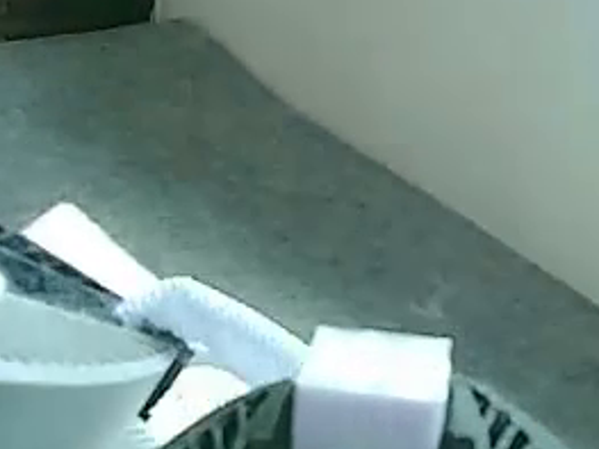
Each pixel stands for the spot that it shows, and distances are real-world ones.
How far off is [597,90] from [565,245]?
84 millimetres

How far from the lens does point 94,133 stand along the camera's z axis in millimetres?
587

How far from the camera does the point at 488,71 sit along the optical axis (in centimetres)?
53.2

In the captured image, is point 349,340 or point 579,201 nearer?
point 349,340

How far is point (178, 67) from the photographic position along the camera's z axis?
668 mm

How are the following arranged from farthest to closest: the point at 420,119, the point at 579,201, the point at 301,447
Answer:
the point at 420,119
the point at 579,201
the point at 301,447

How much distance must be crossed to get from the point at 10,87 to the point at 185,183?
0.449 ft

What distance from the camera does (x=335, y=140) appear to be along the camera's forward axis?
614 mm

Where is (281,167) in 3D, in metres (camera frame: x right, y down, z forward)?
(-0.010, -0.032, 0.580)

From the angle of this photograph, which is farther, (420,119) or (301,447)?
(420,119)

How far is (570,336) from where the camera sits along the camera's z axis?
18.83 inches

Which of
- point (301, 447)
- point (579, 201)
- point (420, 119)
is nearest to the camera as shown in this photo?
point (301, 447)

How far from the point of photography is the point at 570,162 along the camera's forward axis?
1.651 feet

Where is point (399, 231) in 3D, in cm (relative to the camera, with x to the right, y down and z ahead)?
(5.3, 0.4, 53.8)

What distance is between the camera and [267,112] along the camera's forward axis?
63.1 centimetres

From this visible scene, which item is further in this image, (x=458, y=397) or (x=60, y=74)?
(x=60, y=74)

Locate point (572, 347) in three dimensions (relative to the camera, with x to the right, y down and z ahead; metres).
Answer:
(0.128, 0.058, 0.472)

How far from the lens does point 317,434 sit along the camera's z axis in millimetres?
117

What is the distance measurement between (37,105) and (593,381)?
1.137 feet

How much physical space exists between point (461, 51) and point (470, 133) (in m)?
0.045

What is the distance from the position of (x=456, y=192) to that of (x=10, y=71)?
276 mm

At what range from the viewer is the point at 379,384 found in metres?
0.117

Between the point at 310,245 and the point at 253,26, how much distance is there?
21.7 centimetres
